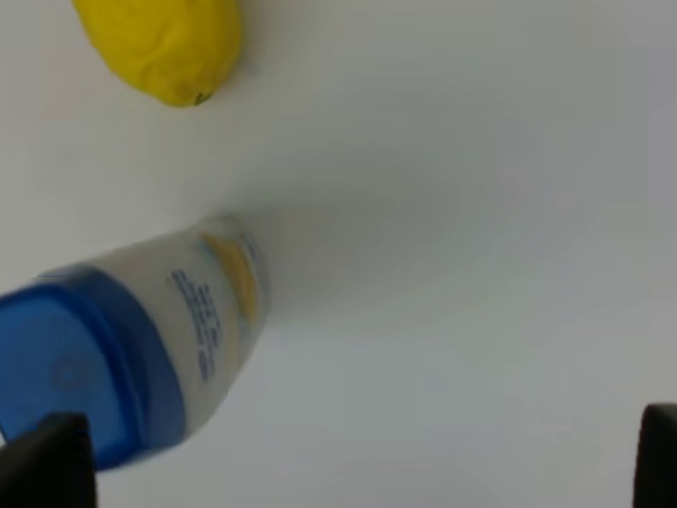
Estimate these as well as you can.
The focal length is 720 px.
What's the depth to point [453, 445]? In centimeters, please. 33.0
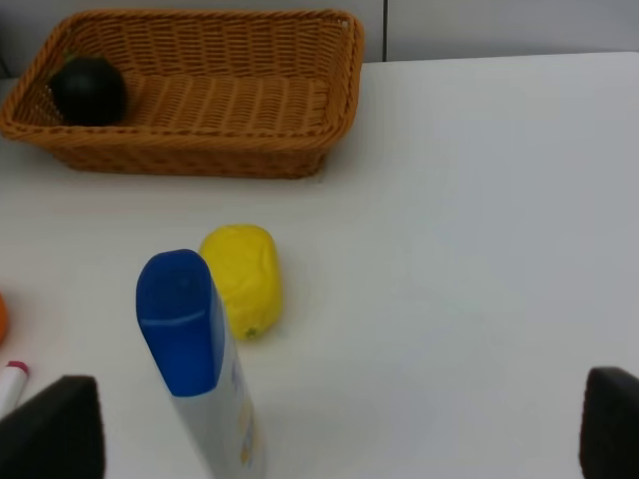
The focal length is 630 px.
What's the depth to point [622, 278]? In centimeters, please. 46.3
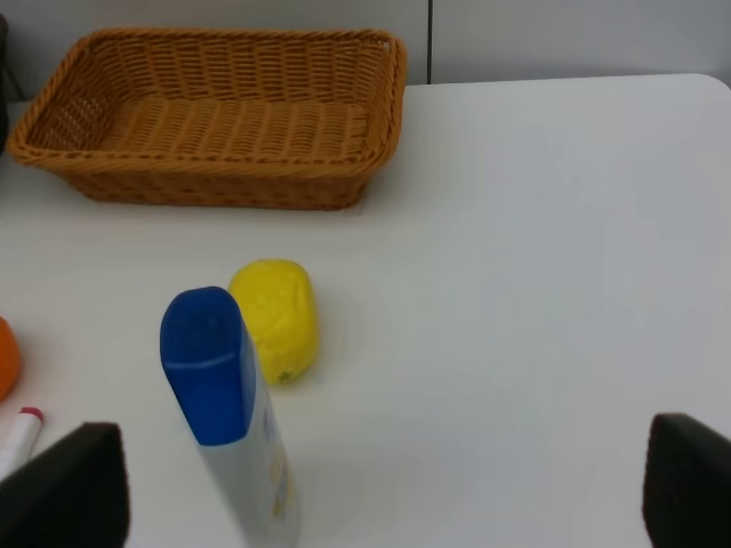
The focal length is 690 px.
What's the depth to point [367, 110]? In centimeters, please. 63.9
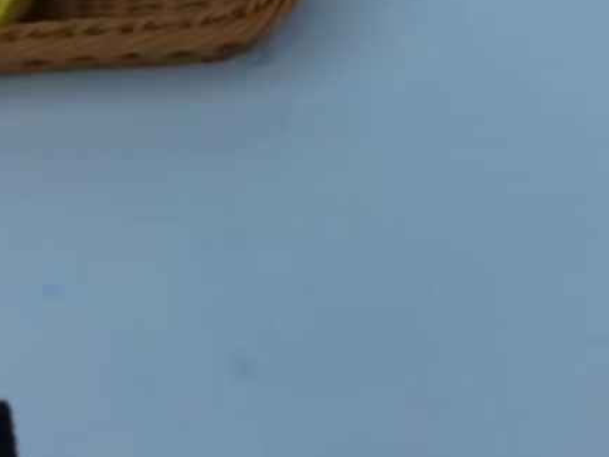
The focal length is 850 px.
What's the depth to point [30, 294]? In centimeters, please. 40.9
